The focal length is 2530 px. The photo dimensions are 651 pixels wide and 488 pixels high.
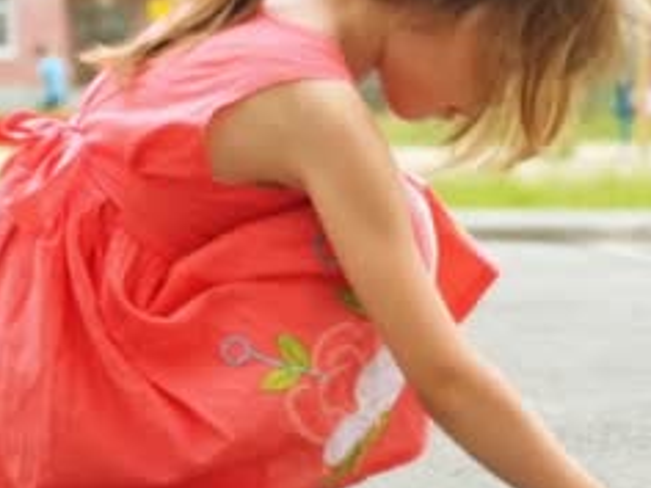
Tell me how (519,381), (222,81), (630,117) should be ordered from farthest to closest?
1. (630,117)
2. (519,381)
3. (222,81)

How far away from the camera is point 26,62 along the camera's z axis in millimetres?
54591

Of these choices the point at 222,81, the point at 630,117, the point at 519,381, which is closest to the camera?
the point at 222,81

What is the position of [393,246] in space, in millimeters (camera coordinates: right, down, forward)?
(79, 3, 2983)

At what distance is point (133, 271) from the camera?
318 centimetres

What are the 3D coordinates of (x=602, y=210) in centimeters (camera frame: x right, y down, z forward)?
(155, -19, 1415)

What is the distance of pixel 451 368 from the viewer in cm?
298

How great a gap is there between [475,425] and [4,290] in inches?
25.7

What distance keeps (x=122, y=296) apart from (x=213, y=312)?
0.12 meters

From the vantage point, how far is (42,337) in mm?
3150

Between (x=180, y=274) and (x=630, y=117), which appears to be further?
(x=630, y=117)

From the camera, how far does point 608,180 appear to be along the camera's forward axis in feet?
54.8

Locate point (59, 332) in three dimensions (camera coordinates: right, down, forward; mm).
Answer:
(-327, 109, 3157)

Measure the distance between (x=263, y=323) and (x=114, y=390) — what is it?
20cm

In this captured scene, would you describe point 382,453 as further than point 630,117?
No

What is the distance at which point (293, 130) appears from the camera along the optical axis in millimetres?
3013

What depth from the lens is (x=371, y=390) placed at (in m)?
3.16

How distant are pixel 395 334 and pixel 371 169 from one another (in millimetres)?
197

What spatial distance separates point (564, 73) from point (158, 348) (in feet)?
1.98

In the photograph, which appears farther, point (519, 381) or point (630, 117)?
point (630, 117)

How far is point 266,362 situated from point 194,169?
0.25 meters

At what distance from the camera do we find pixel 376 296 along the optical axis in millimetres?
2986

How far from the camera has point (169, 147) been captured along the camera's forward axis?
311 cm
